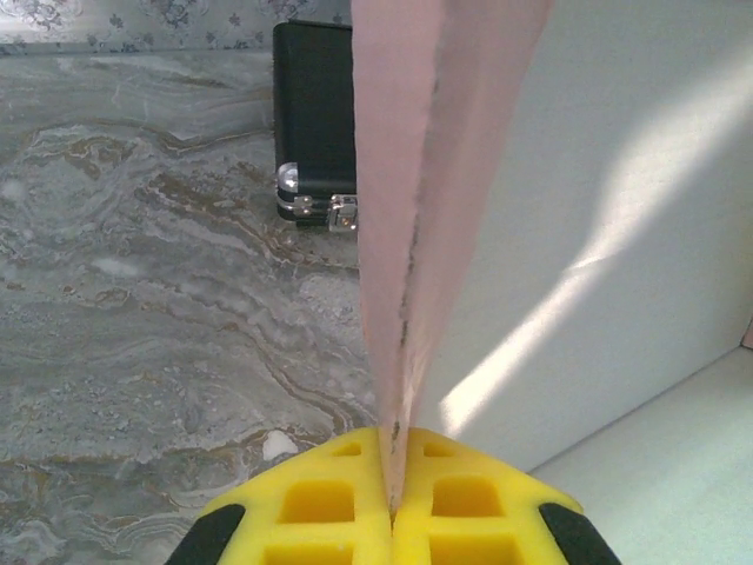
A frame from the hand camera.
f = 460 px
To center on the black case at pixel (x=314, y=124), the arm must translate left.
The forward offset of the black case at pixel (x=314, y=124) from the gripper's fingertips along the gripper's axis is 31 cm.
